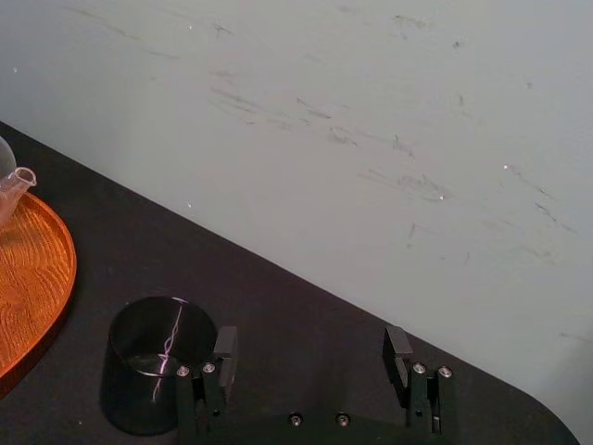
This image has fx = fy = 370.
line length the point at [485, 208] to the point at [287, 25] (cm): 27.0
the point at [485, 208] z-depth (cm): 36.5
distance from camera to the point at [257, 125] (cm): 40.5
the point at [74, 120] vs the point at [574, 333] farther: point at [74, 120]
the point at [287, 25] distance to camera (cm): 36.1
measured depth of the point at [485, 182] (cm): 35.7
